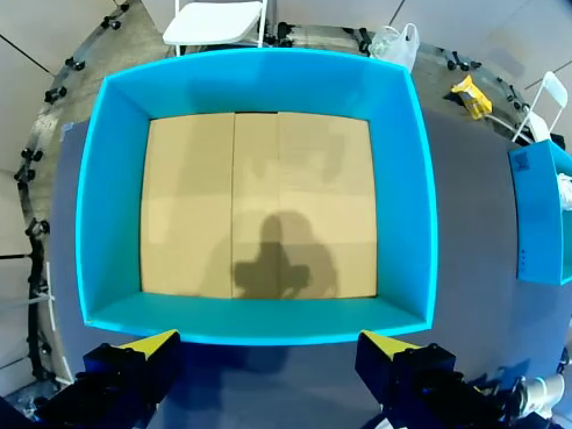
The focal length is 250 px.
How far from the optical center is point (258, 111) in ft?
1.158

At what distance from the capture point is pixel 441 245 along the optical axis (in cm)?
35.9

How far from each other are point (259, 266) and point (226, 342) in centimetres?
14.9

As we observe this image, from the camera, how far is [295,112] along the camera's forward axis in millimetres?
357

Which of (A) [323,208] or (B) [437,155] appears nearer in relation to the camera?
(A) [323,208]

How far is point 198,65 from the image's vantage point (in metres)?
0.237

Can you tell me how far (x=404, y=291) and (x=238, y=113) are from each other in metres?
0.340

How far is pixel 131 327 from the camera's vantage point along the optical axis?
18.5cm

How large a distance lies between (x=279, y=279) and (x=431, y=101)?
1593mm

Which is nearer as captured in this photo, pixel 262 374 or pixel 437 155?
pixel 262 374

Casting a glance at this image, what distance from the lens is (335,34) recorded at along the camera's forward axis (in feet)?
4.259

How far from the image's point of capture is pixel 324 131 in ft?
1.179

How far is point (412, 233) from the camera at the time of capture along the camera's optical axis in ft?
0.831

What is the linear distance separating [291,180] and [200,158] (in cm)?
13.7

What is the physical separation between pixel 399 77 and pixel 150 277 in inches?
17.15

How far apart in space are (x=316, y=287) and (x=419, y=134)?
0.241 meters

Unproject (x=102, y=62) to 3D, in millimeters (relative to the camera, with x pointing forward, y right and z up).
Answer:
(1181, -1313, 1200)

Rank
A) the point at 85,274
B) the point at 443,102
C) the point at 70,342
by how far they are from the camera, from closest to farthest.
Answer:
the point at 85,274, the point at 70,342, the point at 443,102

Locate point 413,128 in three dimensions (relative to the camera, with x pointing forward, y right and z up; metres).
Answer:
(0.238, 0.142, 0.099)

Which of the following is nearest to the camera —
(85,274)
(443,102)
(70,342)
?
(85,274)

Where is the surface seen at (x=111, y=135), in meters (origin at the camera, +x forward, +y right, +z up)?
(0.242, -0.217, 0.108)

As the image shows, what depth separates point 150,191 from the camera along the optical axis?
0.333 meters

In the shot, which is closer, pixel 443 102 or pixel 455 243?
pixel 455 243
